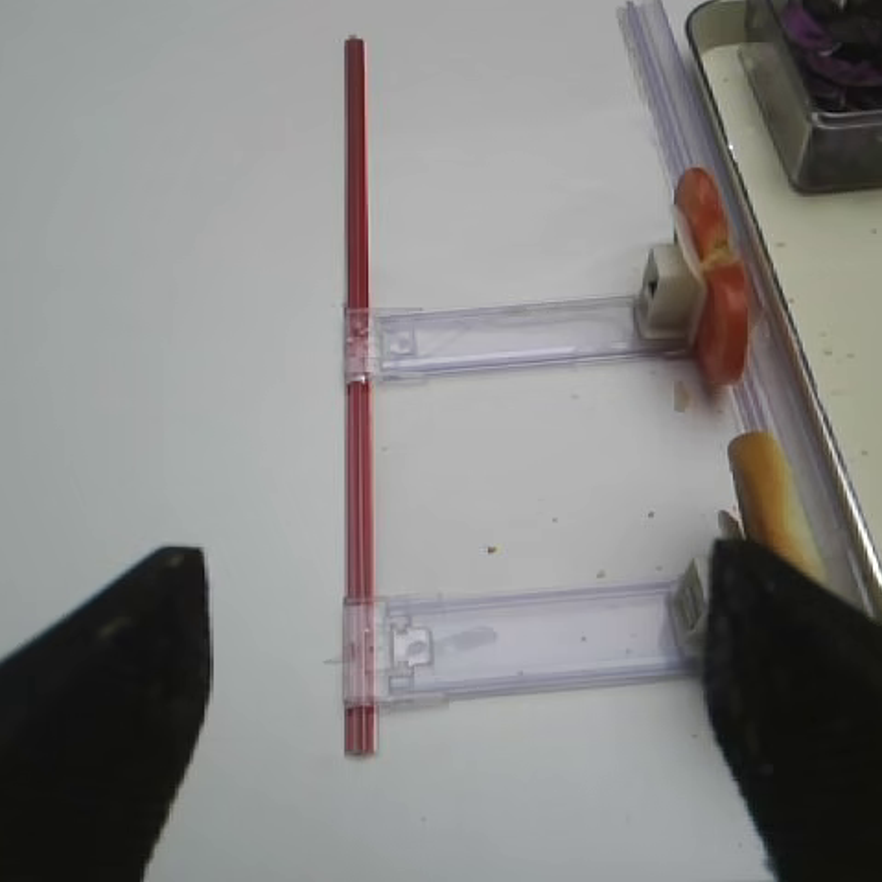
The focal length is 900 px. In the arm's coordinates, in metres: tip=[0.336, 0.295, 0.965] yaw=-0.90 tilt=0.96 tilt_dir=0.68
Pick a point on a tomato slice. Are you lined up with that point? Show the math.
Tomato slice: pixel (720, 337)
Going straight down, the gripper lands at: (460, 836)
Offset right in the picture ≈ 0.101 m
Offset up in the picture ≈ 0.165 m
Picture right, in the arm's axes = (cos(yaw), sin(yaw)) = (cos(-0.90), sin(-0.90)) = (0.622, -0.783)
Picture up, in the arm's axes = (-sin(yaw), cos(yaw)) = (0.783, 0.622)
Move = offset right * picture right + offset up * picture up = 0.101 * (0.622, -0.783) + 0.165 * (0.783, 0.622) = (0.192, 0.024) m
Target = tip + move = (0.336, 0.295) + (0.192, 0.024) = (0.528, 0.319) m
Distance to move = sqrt(0.192^2 + 0.024^2) = 0.193 m
Lined up (within 0.02 m)? 0.193 >= 0.02, so no
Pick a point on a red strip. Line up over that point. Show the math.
Red strip: pixel (361, 527)
Going straight down, the gripper lands at: (460, 836)
Offset right in the picture ≈ -0.038 m
Offset up in the picture ≈ 0.111 m
Picture right, in the arm's axes = (cos(yaw), sin(yaw)) = (cos(-0.90), sin(-0.90)) = (0.622, -0.783)
Picture up, in the arm's axes = (-sin(yaw), cos(yaw)) = (0.783, 0.622)
Move = offset right * picture right + offset up * picture up = -0.038 * (0.622, -0.783) + 0.111 * (0.783, 0.622) = (0.063, 0.099) m
Target = tip + move = (0.336, 0.295) + (0.063, 0.099) = (0.399, 0.394) m
Distance to move = sqrt(0.063^2 + 0.099^2) = 0.117 m
Already lined up (within 0.02 m)? 0.117 >= 0.02, so no
